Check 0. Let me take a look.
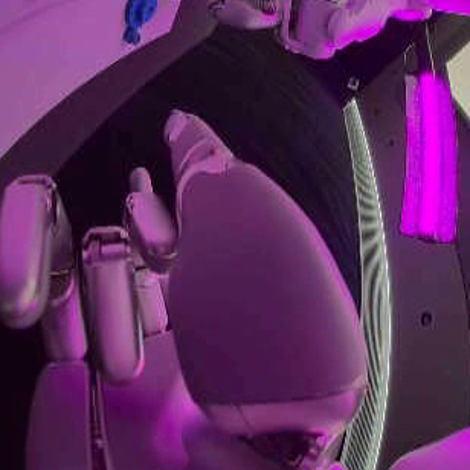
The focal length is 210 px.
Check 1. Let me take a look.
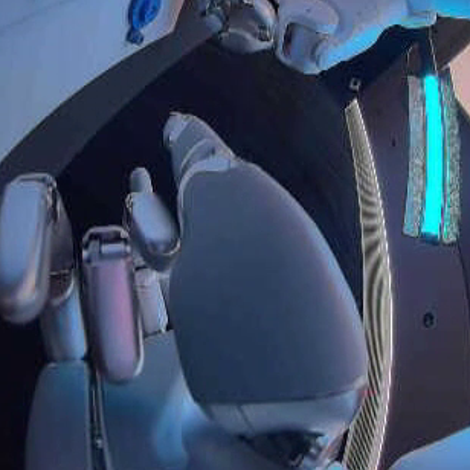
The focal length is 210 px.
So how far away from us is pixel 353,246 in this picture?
145.8 cm
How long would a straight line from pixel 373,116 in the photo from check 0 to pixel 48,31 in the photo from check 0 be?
291.2 cm
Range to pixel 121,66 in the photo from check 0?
26.6 cm
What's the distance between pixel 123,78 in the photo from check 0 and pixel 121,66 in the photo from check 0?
3.1 cm
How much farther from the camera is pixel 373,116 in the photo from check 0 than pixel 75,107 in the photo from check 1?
188.3 cm
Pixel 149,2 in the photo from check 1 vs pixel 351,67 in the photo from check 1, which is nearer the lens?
pixel 149,2 in the photo from check 1
